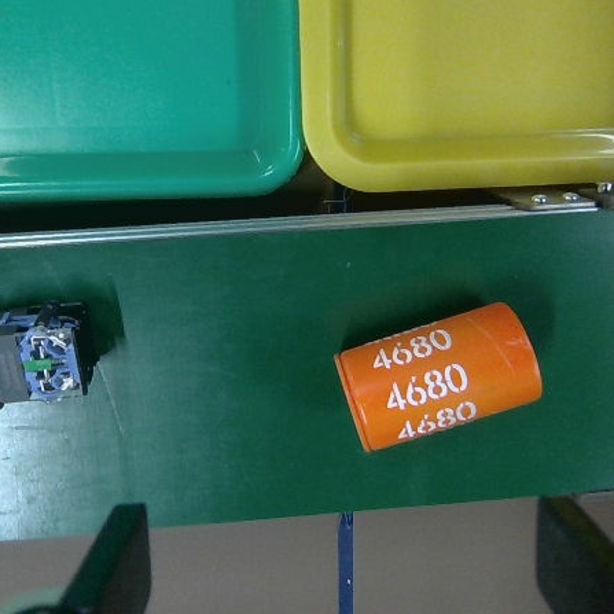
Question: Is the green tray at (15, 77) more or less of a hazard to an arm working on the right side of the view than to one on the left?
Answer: Less

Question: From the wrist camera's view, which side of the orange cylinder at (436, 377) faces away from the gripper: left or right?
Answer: Right

